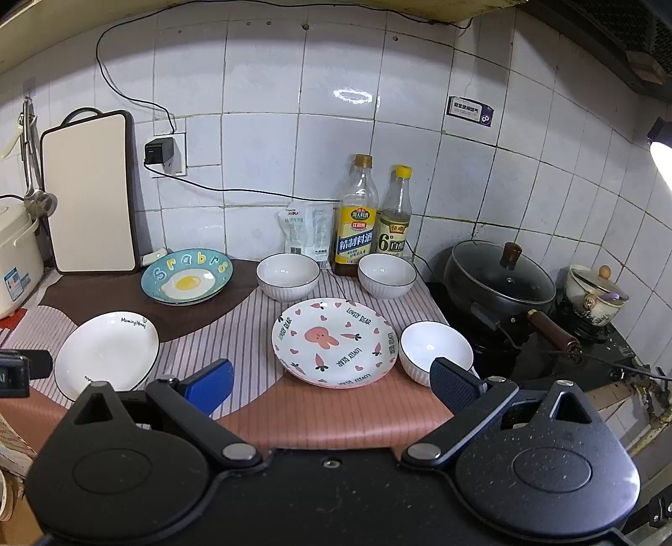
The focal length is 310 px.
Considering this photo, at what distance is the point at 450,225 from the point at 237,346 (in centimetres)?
53.6

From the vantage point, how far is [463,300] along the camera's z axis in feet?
1.84

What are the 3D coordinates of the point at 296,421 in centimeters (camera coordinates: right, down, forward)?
(-4.5, 16.5, 36.9)

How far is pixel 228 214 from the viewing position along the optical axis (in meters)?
0.62

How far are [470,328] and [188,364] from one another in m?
0.51

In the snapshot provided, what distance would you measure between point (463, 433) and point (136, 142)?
0.68m

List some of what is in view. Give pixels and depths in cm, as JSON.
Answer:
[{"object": "small pot", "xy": [594, 294], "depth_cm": 57.1}, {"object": "rabbit plate", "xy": [333, 341], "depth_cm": 48.8}, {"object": "lidded black pan", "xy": [499, 276], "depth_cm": 52.6}]

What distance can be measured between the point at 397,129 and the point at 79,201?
0.68 meters

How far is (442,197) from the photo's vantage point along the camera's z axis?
0.65m

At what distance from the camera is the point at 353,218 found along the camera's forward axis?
584 mm

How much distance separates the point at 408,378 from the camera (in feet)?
1.45

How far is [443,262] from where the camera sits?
2.454ft

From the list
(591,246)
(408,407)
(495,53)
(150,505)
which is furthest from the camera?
(591,246)

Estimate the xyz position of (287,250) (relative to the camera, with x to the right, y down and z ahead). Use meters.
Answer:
(-0.090, -0.079, 0.633)

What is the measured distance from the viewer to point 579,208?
2.277 ft

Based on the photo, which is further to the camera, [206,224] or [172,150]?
[206,224]

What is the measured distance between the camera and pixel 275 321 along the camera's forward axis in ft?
1.71

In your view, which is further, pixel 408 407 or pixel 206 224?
pixel 206 224
